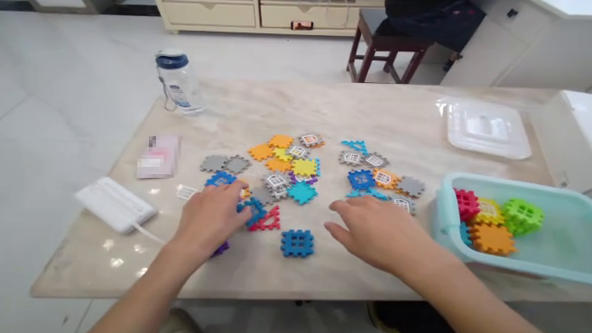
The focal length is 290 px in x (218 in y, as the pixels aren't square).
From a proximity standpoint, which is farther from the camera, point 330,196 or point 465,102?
point 465,102

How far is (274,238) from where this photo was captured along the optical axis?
0.551m

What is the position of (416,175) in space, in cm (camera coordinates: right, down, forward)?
(26.2, 2.1, 63.8)

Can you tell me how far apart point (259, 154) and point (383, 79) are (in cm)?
131.6

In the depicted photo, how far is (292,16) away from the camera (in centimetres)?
159.1

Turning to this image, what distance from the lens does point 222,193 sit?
1.550 feet

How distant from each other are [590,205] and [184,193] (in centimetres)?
71.1

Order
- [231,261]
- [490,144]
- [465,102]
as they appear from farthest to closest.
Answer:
[465,102] > [490,144] > [231,261]

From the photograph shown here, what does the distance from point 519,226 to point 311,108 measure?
0.538m

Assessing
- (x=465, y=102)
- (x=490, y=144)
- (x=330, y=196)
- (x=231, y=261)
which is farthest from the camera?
(x=465, y=102)

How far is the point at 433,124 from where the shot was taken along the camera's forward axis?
74.0 cm

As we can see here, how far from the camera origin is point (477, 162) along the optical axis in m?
0.674

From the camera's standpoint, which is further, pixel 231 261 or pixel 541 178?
pixel 541 178

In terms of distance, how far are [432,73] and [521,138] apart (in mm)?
1191

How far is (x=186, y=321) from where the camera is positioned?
85.7cm

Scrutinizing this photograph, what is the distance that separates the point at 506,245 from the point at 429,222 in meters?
0.123

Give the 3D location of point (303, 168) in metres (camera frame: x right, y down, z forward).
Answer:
(0.018, 0.003, 0.636)

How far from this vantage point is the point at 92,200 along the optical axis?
553 mm

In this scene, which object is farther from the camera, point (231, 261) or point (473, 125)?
point (473, 125)

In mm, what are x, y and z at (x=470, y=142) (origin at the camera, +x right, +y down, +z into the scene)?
(436, -80, 706)

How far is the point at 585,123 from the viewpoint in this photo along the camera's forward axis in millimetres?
592

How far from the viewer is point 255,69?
1.655 meters

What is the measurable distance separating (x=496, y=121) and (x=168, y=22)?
6.475ft
